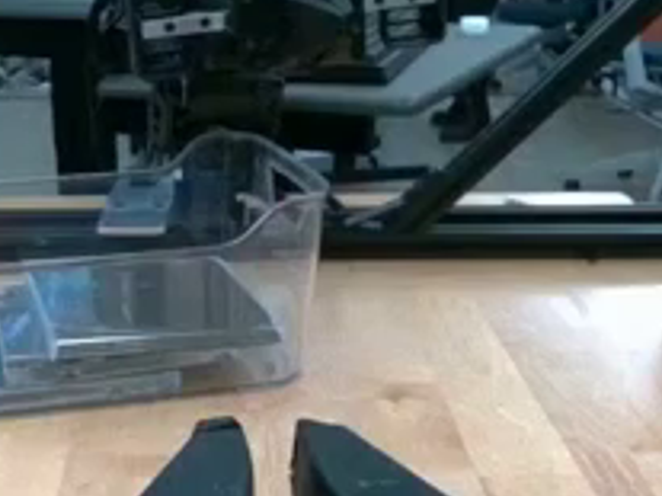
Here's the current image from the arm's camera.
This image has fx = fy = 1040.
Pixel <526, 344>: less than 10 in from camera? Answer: no
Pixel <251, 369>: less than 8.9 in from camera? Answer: no
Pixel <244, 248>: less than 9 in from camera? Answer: no
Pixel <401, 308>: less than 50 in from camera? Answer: yes
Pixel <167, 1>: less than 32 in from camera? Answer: yes
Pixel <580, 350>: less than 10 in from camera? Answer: no
